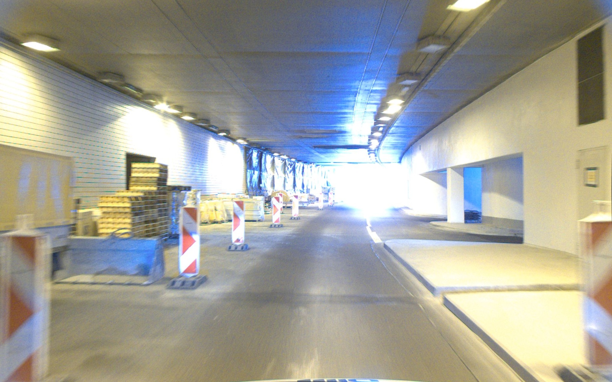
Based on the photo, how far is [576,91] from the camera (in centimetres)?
1041

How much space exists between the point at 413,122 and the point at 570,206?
13343 millimetres

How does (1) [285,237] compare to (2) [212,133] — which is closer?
(1) [285,237]

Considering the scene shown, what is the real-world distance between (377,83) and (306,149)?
26.3 metres

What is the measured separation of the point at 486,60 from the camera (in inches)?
483

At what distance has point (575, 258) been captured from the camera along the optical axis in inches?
394

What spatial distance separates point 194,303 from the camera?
700 cm

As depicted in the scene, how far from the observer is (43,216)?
6239 mm

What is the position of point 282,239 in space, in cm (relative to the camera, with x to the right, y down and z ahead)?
(-87, 149, 1561)

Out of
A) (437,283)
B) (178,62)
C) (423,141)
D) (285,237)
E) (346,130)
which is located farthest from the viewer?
(423,141)

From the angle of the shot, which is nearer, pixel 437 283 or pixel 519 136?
pixel 437 283

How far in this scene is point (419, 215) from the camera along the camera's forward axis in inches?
1218

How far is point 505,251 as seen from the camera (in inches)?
444

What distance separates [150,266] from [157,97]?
391 inches

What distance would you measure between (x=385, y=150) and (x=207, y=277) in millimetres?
33598

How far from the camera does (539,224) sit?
12.3m

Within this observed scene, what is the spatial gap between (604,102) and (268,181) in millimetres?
36279

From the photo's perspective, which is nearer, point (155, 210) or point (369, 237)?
point (155, 210)

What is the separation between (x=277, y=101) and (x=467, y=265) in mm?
10517

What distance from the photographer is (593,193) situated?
32.1 ft

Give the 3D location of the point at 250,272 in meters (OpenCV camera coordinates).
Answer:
(-1.10, 1.47, 9.44)

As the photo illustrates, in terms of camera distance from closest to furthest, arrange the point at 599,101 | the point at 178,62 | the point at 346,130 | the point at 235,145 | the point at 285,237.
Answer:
the point at 599,101 → the point at 178,62 → the point at 285,237 → the point at 346,130 → the point at 235,145

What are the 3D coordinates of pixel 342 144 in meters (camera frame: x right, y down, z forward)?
(2.22, -2.89, 35.74)
